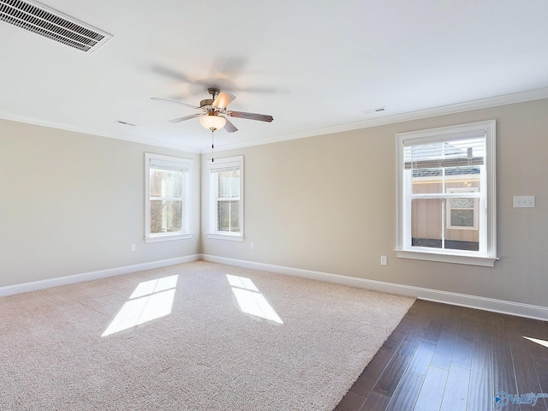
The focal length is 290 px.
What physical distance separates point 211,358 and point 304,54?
2563 millimetres

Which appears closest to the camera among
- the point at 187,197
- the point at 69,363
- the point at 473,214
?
the point at 69,363

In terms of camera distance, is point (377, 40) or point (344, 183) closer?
point (377, 40)

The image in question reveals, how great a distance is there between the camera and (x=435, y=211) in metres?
3.83

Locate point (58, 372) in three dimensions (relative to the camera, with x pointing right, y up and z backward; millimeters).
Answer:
(-1570, -1214, -2119)

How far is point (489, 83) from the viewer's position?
2924 millimetres

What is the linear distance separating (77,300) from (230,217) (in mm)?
2986

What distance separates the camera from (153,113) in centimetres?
386

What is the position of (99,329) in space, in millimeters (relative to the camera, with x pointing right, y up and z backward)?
(-1702, -1208, -2838)

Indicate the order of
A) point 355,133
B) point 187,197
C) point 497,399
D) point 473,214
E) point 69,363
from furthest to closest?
point 187,197
point 355,133
point 473,214
point 69,363
point 497,399

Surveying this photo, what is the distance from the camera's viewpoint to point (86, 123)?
4.34 meters

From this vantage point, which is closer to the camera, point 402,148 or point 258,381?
point 258,381

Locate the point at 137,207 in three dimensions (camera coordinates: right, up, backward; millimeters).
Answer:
(-2478, -39, -5273)

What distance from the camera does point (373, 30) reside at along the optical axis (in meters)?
2.05

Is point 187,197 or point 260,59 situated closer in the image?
point 260,59

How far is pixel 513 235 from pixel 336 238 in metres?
2.13

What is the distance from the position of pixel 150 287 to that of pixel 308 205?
272 centimetres

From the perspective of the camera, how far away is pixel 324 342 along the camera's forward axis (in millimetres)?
2586

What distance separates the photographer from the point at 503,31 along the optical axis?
2043 millimetres

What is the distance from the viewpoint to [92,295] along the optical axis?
3850mm

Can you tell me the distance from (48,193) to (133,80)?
8.50 ft

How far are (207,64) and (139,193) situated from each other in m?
3.51

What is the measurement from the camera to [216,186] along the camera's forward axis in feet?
20.6
